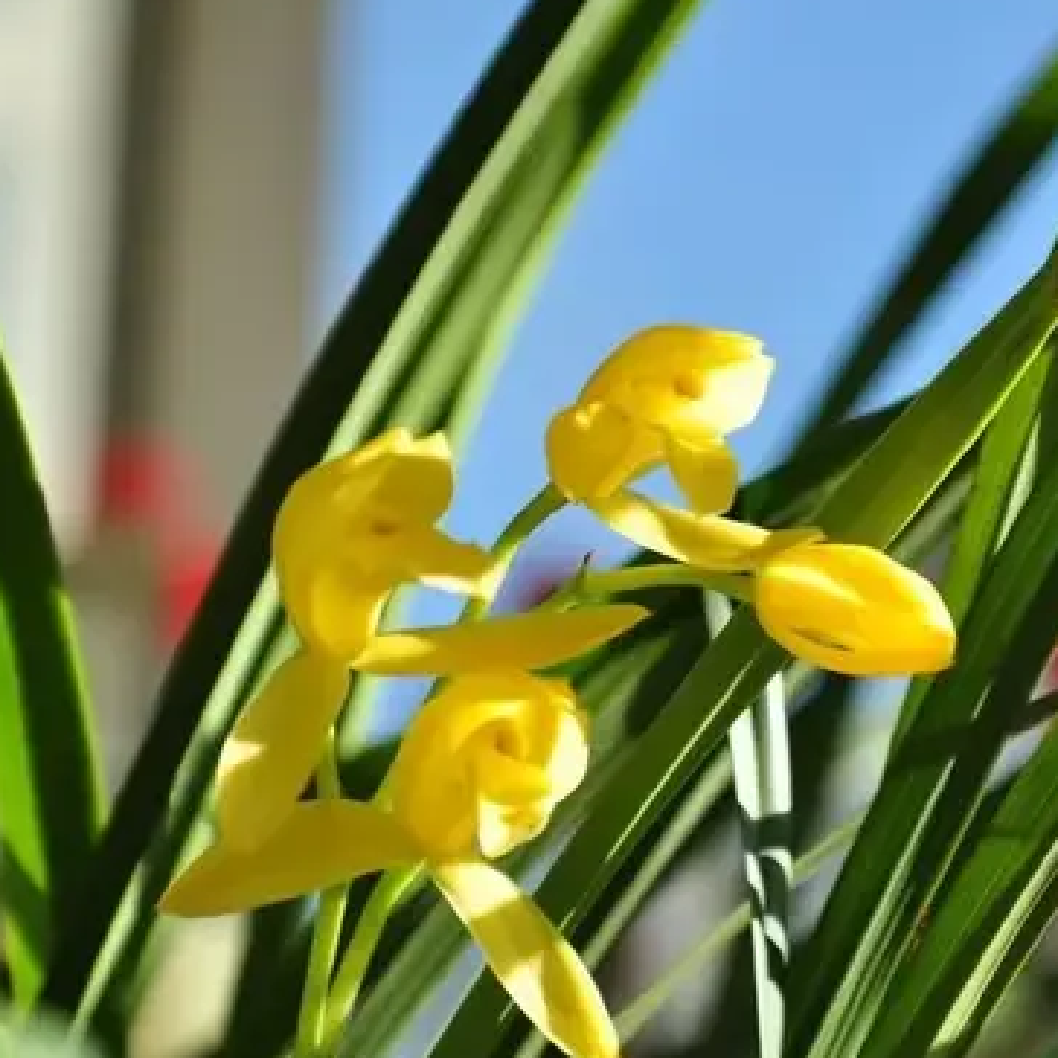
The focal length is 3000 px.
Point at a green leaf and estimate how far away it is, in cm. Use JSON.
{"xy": [13, 623], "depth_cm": 38.1}
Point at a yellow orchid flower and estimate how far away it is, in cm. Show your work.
Pixel: (446, 832)
Endpoints: (202, 855), (574, 949)
Apparent size = sqrt((574 - 202)^2 + (949 - 855)^2) = 384 px
Physical size ≈ 3.5 cm
Distance from the camera = focal length * physical size / apparent size = 3000 * 3.5 / 384 = 27.3 cm
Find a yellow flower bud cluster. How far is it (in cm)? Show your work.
Pixel: (498, 664)
Endpoints: (178, 914), (771, 367)
Apparent size = sqrt((771 - 178)^2 + (914 - 367)^2) = 807 px
Physical size ≈ 7.5 cm
Distance from the camera = focal length * physical size / apparent size = 3000 * 7.5 / 807 = 27.9 cm
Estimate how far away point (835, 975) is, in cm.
33.9
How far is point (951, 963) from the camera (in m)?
0.321
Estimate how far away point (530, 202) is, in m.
0.397
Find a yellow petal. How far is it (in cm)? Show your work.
Pixel: (498, 643)
Endpoints: (353, 664), (646, 614)
Apparent size = sqrt((646 - 353)^2 + (664 - 614)^2) = 297 px
Physical size ≈ 2.8 cm
Distance from the camera = focal length * physical size / apparent size = 3000 * 2.8 / 297 = 28.3 cm
